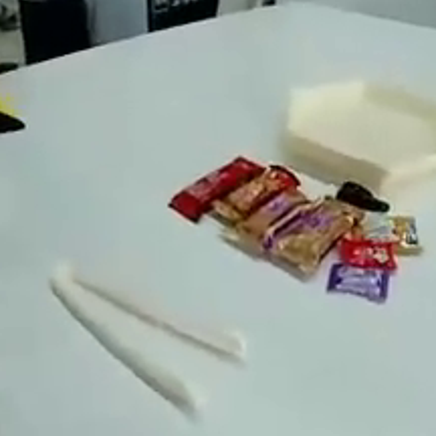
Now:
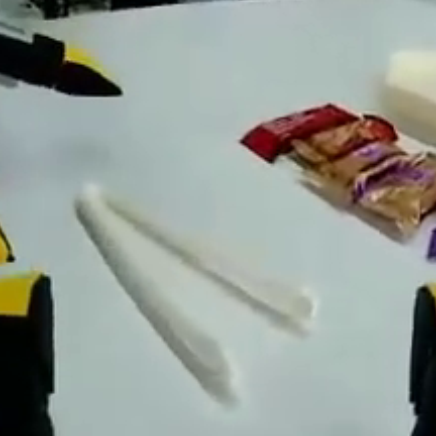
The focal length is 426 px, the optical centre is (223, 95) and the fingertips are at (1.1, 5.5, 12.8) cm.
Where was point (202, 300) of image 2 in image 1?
[162, 346]
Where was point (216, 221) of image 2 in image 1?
[159, 279]
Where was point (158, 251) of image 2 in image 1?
[121, 313]
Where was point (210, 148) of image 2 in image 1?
[143, 210]
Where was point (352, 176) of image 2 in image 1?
[262, 230]
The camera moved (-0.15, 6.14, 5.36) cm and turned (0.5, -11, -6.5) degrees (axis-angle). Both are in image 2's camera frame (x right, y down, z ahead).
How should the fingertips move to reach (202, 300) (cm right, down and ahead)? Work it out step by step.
In image 1: (162, 346)
Lens distortion: too large to triangulate
Depth by eye: about 17.0 cm
Right of the camera: about -0.9 cm
Down from the camera: about 8.9 cm
From the fingertips = (right, down, depth) - fingertips = (-0.9, 8.9, 17.0) - (1.1, 5.5, 12.8) = (-2.0, 3.4, 4.2) cm
Between the fingers? no
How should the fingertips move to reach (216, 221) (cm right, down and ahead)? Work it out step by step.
In image 1: (159, 279)
Lens distortion: too large to triangulate
Depth by eye: about 22.2 cm
Right of the camera: about -0.4 cm
Down from the camera: about 6.8 cm
From the fingertips = (right, down, depth) - fingertips = (-0.4, 6.8, 22.2) - (1.1, 5.5, 12.8) = (-1.5, 1.3, 9.4) cm
Between the fingers? no
